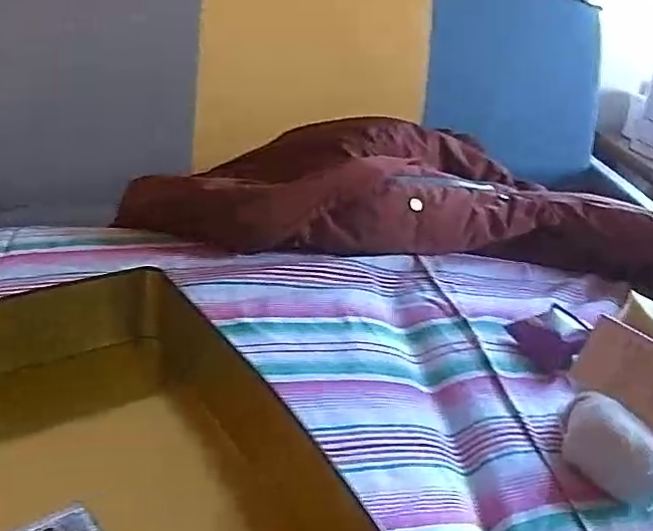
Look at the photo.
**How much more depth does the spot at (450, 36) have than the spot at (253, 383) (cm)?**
74.4 cm

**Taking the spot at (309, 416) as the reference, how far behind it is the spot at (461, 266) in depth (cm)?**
21.1 cm

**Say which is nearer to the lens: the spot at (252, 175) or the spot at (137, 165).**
the spot at (252, 175)

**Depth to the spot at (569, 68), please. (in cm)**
109.2 cm

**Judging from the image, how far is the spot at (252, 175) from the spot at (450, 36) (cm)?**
59.2 cm

